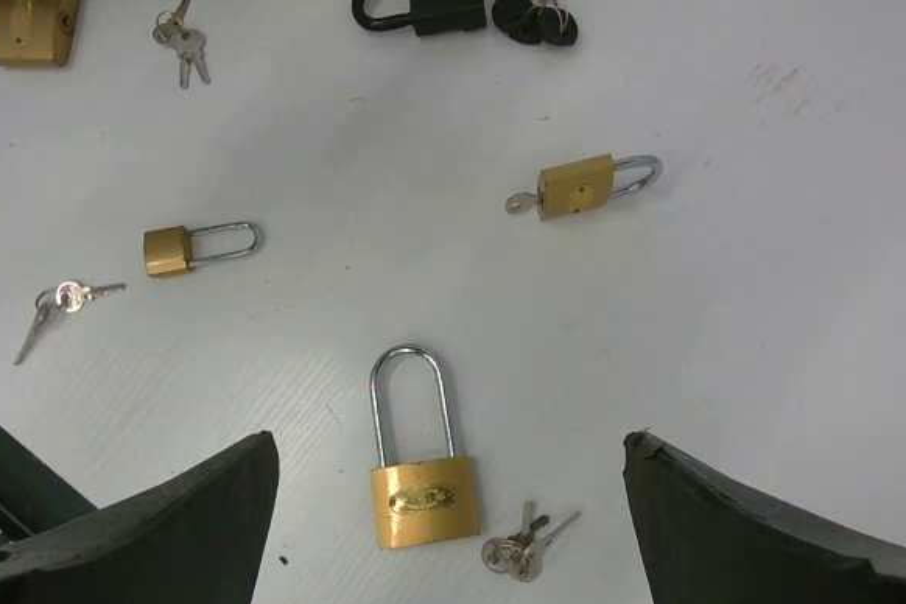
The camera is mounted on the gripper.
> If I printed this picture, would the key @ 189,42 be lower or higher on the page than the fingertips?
Higher.
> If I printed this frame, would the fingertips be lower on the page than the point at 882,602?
No.
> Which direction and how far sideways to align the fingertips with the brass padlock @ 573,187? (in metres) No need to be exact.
0.07 metres to the right.
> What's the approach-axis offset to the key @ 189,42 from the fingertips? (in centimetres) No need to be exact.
Roughly 36 centimetres.
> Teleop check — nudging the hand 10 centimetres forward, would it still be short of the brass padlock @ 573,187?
Yes.
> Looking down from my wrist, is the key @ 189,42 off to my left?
Yes.
